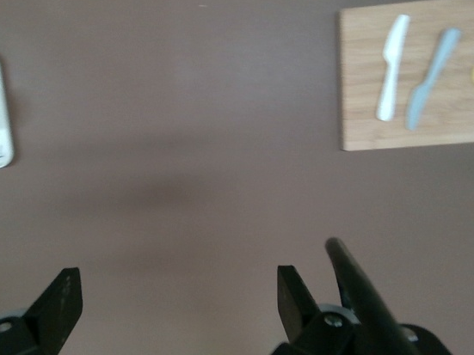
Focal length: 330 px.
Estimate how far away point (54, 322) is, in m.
0.121
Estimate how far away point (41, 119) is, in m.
0.617
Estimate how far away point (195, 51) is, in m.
0.578
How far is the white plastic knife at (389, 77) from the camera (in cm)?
52.7
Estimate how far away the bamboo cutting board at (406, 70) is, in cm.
54.0
